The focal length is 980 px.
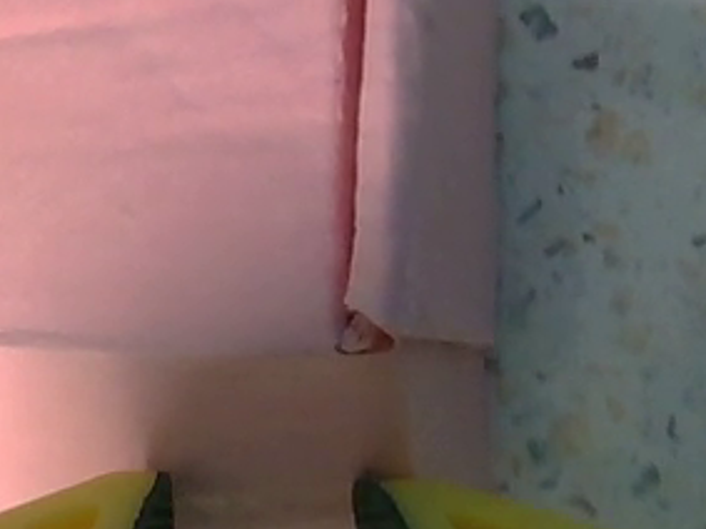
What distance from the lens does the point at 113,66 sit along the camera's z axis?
94 mm

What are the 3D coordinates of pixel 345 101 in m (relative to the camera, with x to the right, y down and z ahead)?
(-0.001, -0.015, 0.086)

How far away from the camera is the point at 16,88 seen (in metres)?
0.10

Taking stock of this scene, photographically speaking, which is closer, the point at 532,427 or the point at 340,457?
the point at 340,457

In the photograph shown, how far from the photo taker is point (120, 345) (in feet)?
0.31

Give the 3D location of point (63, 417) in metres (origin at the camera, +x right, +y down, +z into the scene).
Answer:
(-0.029, 0.015, 0.098)

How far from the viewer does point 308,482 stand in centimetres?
9.4

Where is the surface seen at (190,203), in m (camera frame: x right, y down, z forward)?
(-0.015, -0.006, 0.091)

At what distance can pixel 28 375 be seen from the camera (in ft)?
0.32

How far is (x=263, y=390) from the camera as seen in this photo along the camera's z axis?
9.1 cm

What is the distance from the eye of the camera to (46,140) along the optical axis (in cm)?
9.7

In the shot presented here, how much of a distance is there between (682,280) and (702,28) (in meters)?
0.03

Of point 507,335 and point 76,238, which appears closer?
point 76,238

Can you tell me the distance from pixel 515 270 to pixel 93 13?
0.06 meters

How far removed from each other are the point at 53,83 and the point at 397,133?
0.04 meters

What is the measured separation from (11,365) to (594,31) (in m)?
0.07

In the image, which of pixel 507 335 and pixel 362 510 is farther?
pixel 507 335

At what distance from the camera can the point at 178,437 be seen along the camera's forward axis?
0.312ft

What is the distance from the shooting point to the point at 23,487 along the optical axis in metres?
0.10

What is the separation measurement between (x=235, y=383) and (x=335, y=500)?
0.01 metres
